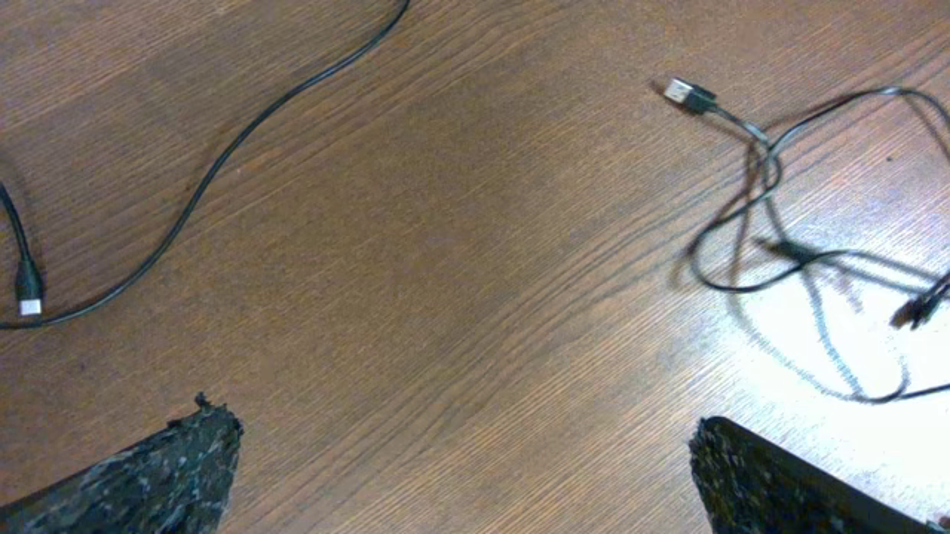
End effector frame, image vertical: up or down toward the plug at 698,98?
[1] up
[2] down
[1] up

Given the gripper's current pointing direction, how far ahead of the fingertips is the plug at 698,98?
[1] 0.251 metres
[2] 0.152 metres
[1] 0.251 metres

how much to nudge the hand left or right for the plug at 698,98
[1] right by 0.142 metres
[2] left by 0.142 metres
[1] right by 0.142 metres

